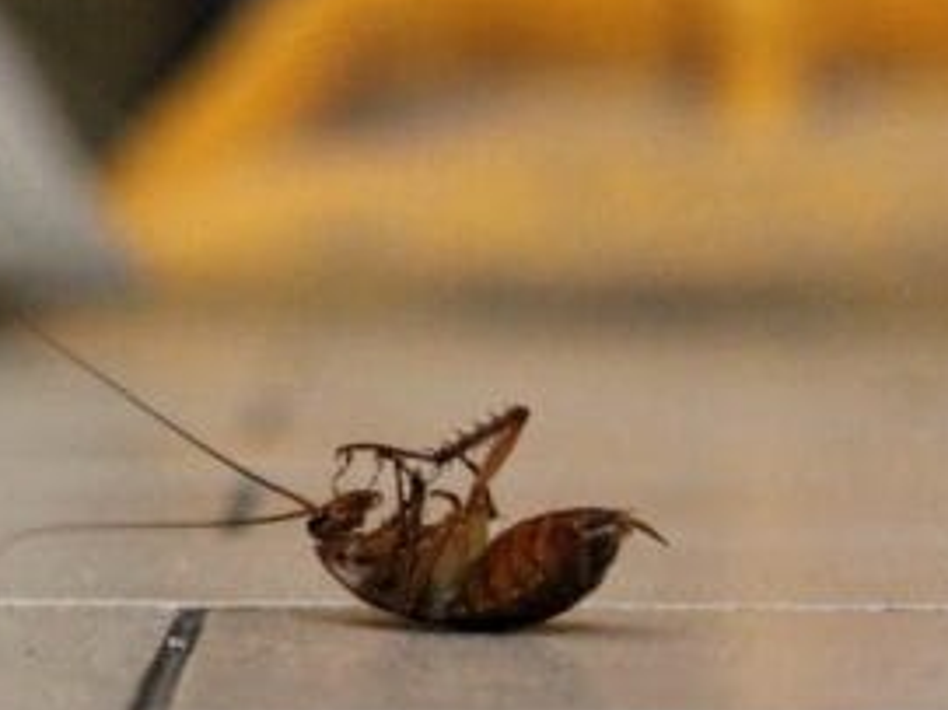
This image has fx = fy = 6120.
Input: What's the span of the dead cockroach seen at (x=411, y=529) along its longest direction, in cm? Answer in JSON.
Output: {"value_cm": 7.6}
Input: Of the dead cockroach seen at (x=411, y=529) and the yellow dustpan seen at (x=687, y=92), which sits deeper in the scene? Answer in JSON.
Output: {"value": "yellow dustpan"}
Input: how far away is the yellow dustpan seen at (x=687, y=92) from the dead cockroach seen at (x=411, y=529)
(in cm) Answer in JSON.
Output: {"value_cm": 54.8}
